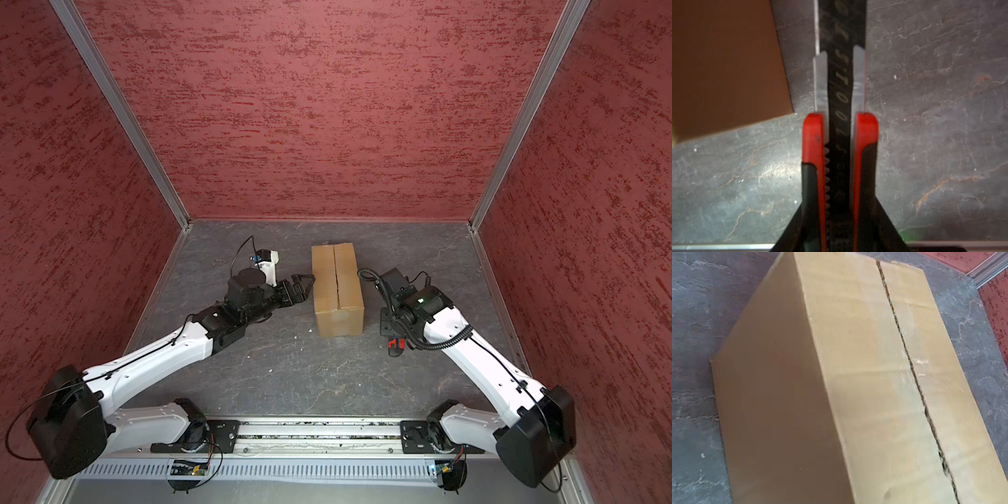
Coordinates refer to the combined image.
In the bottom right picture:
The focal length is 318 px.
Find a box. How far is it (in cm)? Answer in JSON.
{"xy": [865, 446], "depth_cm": 15.6}
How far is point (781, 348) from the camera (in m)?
0.19
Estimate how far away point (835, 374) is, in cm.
16.4
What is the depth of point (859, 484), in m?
0.14
